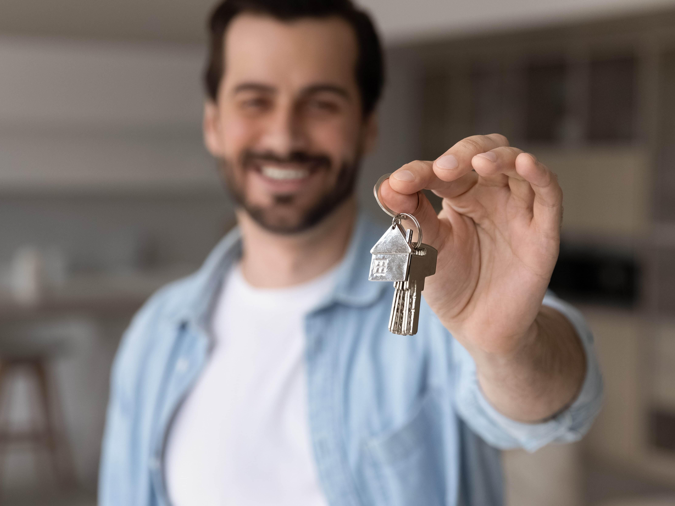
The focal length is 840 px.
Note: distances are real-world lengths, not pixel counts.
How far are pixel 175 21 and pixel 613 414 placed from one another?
3.60 m

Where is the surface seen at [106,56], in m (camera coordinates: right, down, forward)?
(-1.37, -1.17, 4.89)

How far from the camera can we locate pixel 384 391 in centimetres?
116

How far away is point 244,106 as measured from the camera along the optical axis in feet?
4.08

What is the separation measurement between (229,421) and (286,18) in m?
0.60

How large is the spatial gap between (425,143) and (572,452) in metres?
4.38

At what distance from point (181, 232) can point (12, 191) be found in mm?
1176

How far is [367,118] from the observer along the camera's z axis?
51.9 inches

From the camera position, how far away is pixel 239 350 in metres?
1.27

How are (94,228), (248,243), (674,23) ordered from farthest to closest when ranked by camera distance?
1. (94,228)
2. (674,23)
3. (248,243)

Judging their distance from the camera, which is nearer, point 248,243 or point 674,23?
point 248,243

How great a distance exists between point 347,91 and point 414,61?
15.6 ft

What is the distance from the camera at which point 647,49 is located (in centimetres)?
439

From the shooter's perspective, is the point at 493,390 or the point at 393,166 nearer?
the point at 493,390

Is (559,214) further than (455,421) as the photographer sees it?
No

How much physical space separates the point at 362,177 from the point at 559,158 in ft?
4.91

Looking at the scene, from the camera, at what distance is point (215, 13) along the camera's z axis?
4.40ft

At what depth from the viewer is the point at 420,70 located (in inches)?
234

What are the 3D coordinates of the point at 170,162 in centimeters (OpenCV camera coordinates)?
(-106, -58, 529)

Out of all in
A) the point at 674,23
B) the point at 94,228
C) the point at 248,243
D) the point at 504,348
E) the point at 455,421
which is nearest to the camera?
the point at 504,348

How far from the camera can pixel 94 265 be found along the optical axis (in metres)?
5.57

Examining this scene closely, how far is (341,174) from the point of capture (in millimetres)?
1235

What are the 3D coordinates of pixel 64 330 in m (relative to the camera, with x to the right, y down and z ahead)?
(-1.39, 0.40, 4.20)
